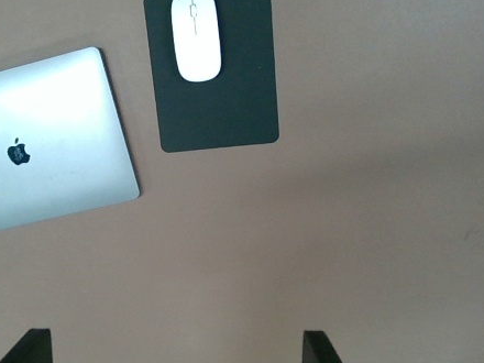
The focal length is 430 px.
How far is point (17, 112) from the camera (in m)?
0.585
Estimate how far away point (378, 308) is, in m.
0.653
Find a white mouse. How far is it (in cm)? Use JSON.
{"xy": [194, 11], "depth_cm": 53.5}
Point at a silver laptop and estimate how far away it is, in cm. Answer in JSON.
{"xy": [20, 145], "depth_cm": 59.6}
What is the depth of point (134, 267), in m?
0.645
